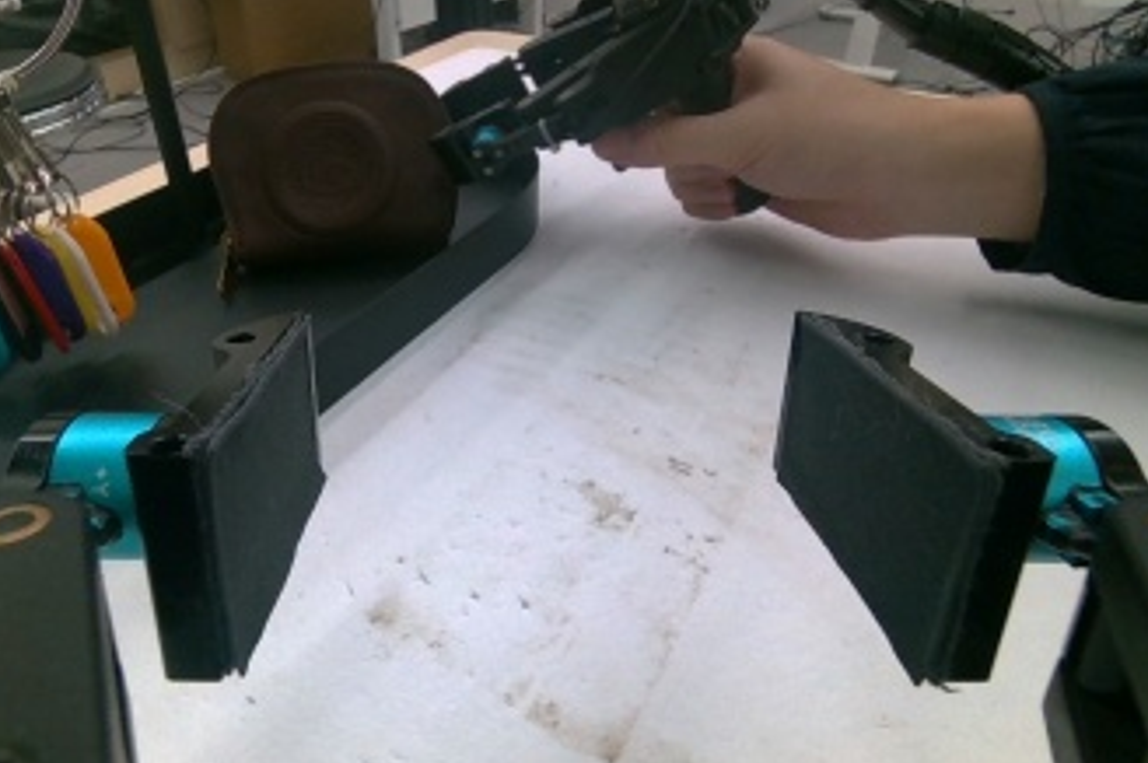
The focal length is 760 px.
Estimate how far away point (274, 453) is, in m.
0.091
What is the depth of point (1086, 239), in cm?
28.6
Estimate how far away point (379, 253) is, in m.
0.355
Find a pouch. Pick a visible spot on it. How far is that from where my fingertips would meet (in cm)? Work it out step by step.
Where the fingertips would meet: pixel (548, 407), depth ≈ 11.4 cm
Pouch: pixel (323, 166), depth ≈ 32.3 cm
Forward = object depth − fingertip depth = 32.3 − 11.4 = 20.9 cm
Right of the fingertips ≈ -7.7 cm
Down from the fingertips ≈ -8.8 cm
Total distance = √(forward² + right² + down²) = √(20.9² + (-7.7)² + (-8.8)²) = 23.9 cm
